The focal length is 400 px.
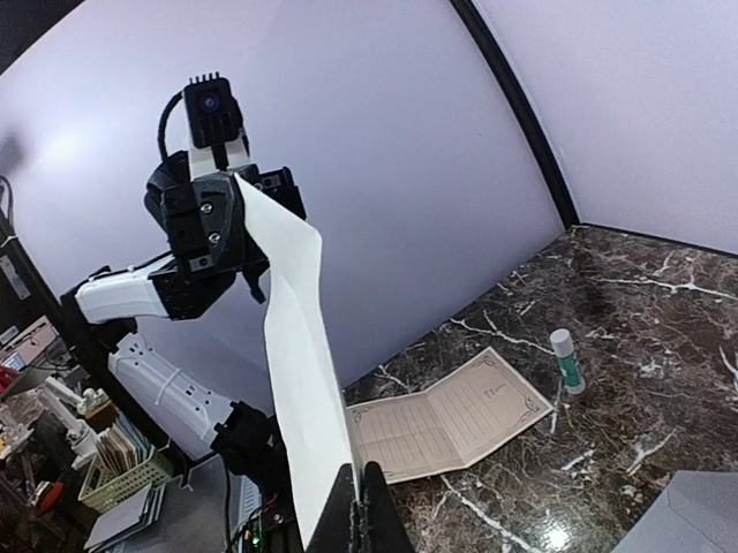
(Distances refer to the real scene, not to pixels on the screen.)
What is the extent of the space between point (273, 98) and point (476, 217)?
44.8cm

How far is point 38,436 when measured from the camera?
237.8 centimetres

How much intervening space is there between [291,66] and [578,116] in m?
0.53

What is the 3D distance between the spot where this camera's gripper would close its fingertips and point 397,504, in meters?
0.40

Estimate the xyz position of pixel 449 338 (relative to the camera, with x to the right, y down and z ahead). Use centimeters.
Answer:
(16.2, 10.8, 68.8)

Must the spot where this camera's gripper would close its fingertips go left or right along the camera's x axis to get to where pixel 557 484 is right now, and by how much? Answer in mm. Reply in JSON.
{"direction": "right", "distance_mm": 203}

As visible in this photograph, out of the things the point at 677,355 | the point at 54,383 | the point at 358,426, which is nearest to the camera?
the point at 677,355

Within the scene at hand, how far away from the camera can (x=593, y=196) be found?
69.9cm

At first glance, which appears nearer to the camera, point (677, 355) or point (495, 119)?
point (677, 355)

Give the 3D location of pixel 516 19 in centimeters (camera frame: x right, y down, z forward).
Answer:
(29.2, -47.8, 58.3)

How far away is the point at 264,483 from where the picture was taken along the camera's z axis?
1.738 feet

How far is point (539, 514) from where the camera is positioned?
314 millimetres

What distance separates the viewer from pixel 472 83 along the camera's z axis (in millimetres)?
706

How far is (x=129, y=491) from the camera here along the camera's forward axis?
2.311 feet

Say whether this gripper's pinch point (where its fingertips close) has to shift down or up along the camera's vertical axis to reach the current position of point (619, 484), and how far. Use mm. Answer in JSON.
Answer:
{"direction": "down", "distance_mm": 146}

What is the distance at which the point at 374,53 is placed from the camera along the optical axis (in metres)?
0.65

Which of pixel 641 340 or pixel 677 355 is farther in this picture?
pixel 641 340

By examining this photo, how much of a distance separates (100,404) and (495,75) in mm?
1450

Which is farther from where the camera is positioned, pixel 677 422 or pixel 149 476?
pixel 149 476

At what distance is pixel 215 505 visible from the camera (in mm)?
589

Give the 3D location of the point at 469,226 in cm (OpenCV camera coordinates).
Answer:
(22.2, -10.2, 76.0)

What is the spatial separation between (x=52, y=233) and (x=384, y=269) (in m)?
0.65

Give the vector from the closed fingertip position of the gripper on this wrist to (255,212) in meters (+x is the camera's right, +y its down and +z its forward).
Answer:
(-0.053, -0.085, 0.101)

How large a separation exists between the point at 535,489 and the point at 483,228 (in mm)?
536

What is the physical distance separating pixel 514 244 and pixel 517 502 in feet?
1.86

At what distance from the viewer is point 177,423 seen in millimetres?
734

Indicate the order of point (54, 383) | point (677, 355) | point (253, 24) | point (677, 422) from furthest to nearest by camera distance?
point (54, 383) → point (253, 24) → point (677, 355) → point (677, 422)
